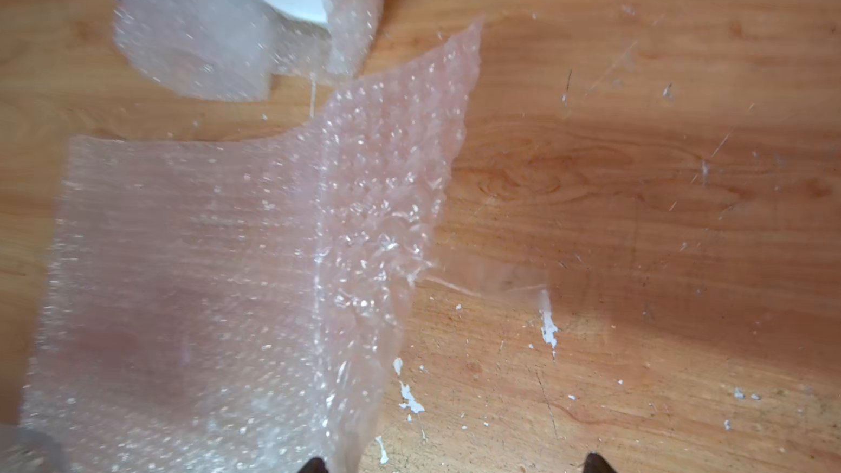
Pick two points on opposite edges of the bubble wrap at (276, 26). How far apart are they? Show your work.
Physical size ≈ 15.5 cm
Edge pixels: (115, 26), (376, 26)
Size in the image = 376 - 115 = 261 px
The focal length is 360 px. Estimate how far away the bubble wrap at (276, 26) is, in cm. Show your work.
Depth = focal length × physical size / size in the image = 360 × 15.5 / 261 = 21.4 cm
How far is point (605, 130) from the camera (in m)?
0.199
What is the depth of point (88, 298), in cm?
29.6
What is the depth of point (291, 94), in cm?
26.2
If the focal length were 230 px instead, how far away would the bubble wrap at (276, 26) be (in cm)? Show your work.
Depth = focal length × physical size / size in the image = 230 × 15.5 / 261 = 13.7 cm
